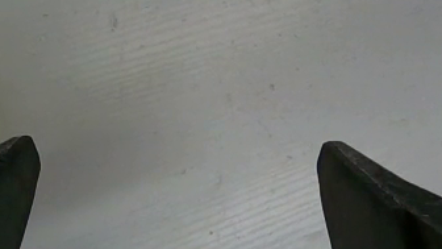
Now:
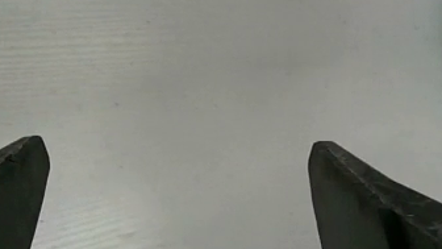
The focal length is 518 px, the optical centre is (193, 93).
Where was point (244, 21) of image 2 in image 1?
out of view
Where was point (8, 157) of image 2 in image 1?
on the gripper
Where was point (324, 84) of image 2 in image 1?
out of view
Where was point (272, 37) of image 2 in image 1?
out of view
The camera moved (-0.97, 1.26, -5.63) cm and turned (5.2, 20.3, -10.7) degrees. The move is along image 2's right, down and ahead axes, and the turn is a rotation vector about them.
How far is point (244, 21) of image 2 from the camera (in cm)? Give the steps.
Same point in image 1: out of view, so can't triangulate
Depth by eye ≈ 38.0 cm
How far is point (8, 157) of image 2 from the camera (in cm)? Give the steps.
Same point in image 1: it moves with the camera, so can't triangulate
Depth by eye ≈ 12.5 cm
